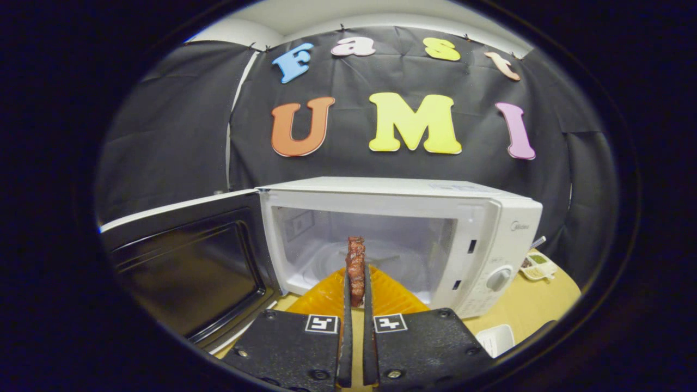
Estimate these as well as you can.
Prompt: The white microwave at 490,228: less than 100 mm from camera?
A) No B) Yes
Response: A

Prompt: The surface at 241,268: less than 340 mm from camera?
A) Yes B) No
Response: A

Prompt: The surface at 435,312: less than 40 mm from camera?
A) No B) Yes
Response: A

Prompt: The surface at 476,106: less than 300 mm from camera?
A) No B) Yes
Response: A

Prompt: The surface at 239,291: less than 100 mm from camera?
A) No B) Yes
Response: A

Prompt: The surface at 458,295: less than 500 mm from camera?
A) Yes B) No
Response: A

